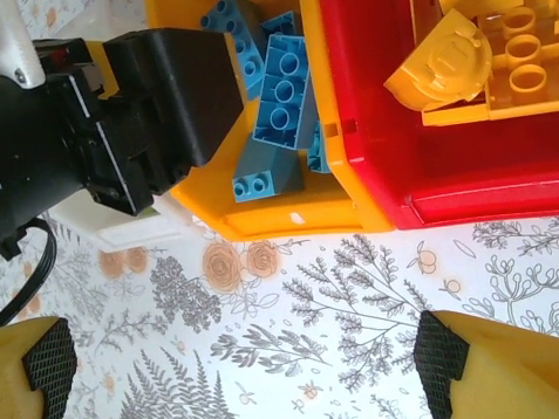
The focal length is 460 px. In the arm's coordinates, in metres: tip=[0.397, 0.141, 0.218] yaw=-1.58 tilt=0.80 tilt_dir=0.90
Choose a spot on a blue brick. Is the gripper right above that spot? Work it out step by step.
Blue brick: pixel (286, 117)
Where the gripper would land: (475, 226)
Gap right in the picture ≈ -0.096 m
Gap up in the picture ≈ 0.065 m
Picture right, in the arm's axes = (cos(yaw), sin(yaw)) = (cos(-1.58), sin(-1.58)) = (-0.009, -1.000)
Picture up, in the arm's axes = (-sin(yaw), cos(yaw)) = (1.000, -0.009)
Move = gap right · picture right + gap up · picture up = -0.096 · (-0.009, -1.000) + 0.065 · (1.000, -0.009) = (0.066, 0.095) m
Target = tip + move = (0.397, 0.141) + (0.066, 0.095) = (0.463, 0.236) m
Distance to move = √(0.066² + 0.095²) = 0.116 m
Lined up (within 0.02 m)? 0.116 ≥ 0.02, so no
